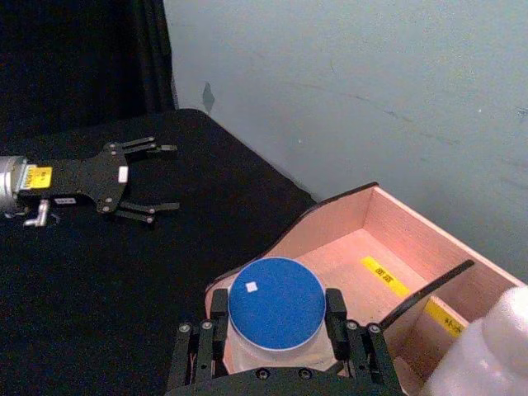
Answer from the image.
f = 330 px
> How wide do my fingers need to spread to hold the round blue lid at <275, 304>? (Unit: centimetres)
4.6 centimetres
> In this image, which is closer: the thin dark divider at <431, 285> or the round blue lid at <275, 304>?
the round blue lid
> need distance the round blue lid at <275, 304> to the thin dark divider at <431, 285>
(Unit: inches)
5.5 inches
